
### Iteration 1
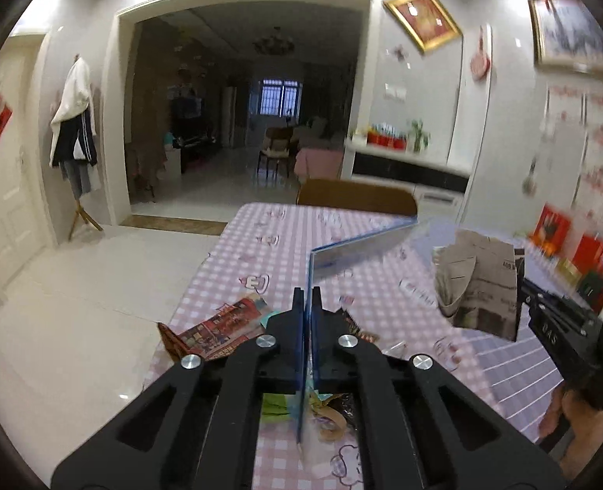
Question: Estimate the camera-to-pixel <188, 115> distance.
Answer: 3.54 metres

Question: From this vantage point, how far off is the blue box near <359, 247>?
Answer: 0.15 metres

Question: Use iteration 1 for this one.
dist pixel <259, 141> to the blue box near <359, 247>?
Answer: 5.63 metres

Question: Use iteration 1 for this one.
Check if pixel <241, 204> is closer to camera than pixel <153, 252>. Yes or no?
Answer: no


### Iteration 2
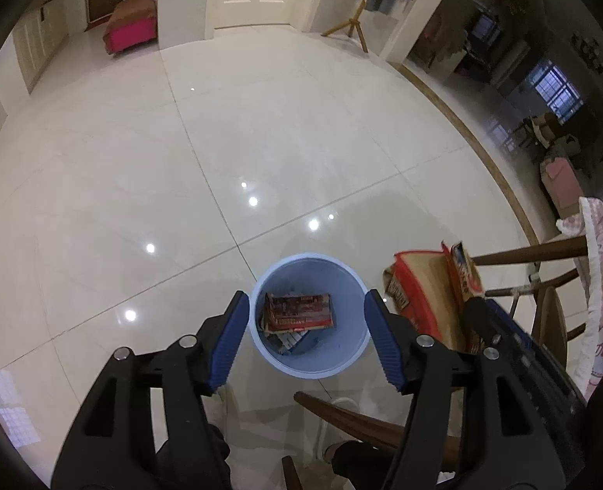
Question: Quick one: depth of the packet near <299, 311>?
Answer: 0.56 metres


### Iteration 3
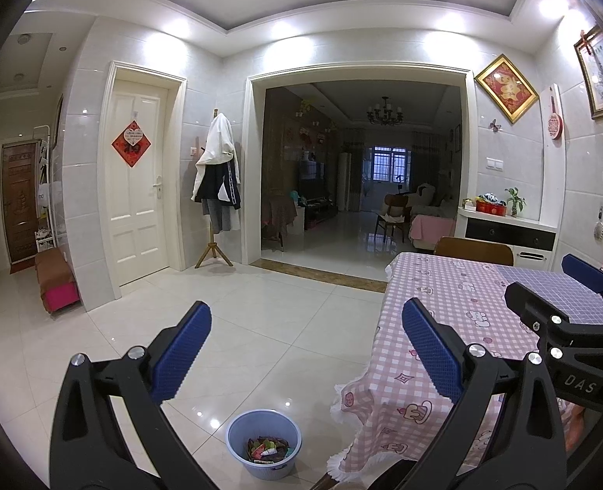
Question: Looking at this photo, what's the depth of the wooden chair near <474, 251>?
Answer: 0.90 metres

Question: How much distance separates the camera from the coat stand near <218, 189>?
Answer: 2.11 metres

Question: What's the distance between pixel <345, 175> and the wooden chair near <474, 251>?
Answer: 5.28 metres

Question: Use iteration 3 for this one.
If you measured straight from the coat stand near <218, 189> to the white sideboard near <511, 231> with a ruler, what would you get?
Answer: 2.49 metres

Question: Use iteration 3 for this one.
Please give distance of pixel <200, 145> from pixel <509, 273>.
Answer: 2.80 metres

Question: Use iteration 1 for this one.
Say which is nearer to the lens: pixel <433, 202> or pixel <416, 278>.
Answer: pixel <416, 278>

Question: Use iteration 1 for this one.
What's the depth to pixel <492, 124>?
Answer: 1.05 metres

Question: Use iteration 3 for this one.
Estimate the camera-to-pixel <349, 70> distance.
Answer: 1.72 metres

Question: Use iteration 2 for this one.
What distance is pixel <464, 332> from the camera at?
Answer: 0.12 metres

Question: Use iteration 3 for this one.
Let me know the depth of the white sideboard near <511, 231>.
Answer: 1.24 metres

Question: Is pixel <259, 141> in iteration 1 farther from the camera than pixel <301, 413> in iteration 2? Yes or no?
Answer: yes

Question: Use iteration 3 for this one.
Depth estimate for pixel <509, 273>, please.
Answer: 0.70 metres

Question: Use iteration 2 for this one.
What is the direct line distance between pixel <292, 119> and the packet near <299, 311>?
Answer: 0.79 metres

